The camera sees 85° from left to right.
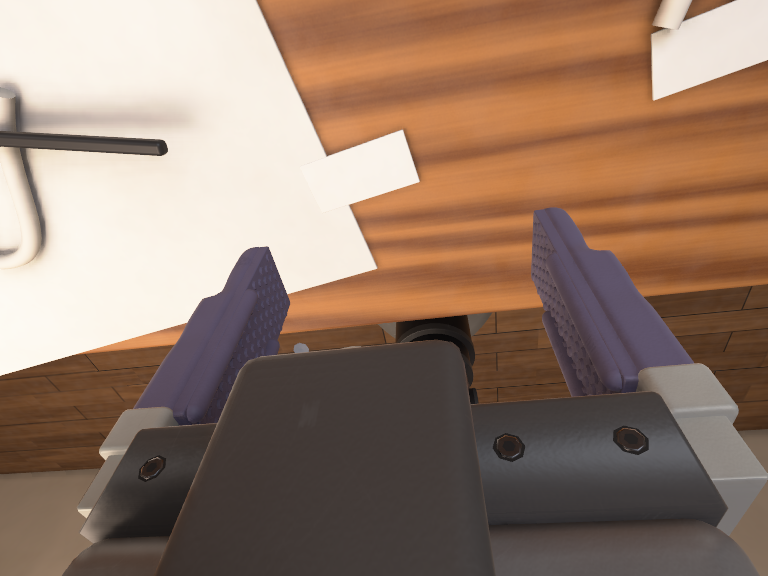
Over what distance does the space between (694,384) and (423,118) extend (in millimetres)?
323

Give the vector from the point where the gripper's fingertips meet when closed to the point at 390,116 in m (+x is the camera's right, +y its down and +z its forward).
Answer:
(-0.001, -0.135, 0.198)

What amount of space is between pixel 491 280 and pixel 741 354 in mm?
1601

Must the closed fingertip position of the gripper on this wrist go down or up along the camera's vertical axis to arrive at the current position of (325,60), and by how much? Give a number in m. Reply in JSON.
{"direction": "up", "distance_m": 0.170}

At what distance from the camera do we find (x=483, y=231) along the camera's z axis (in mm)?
418

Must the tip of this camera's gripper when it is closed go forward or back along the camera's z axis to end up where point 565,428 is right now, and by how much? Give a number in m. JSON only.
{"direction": "back", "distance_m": 0.092}

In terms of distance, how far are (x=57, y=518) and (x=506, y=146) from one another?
8.669 feet

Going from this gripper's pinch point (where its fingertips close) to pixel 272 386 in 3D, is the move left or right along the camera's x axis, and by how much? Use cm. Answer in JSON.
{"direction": "left", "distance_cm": 2.1}

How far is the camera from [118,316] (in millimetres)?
506

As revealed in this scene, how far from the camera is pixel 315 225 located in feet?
1.375

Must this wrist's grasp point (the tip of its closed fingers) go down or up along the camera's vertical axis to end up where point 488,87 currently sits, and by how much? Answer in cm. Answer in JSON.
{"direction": "up", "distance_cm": 15.2}

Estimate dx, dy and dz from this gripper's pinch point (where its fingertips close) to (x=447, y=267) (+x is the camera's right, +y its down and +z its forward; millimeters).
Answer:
(61, -11, 288)

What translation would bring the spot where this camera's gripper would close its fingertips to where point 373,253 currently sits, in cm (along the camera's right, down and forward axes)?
(-1.7, -2.6, 28.2)

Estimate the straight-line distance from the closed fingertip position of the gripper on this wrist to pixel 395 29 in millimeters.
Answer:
245

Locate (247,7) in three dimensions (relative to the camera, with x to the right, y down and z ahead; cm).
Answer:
(-10.1, -20.8, 31.1)

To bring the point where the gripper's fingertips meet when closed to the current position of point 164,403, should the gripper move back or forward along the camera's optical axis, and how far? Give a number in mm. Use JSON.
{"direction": "back", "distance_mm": 59}

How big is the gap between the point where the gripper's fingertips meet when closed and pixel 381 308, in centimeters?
32.8

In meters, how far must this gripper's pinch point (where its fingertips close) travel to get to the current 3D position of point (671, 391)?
0.098

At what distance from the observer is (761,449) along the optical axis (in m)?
1.701

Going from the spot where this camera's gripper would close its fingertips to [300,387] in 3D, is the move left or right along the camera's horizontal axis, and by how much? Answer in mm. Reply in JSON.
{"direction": "left", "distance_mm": 17}
